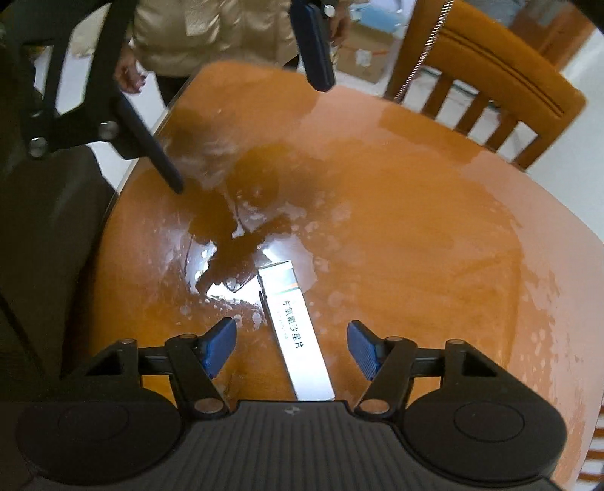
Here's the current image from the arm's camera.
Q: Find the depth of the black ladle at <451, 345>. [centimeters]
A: I don't see any black ladle in this image.
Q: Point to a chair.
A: <487, 71>
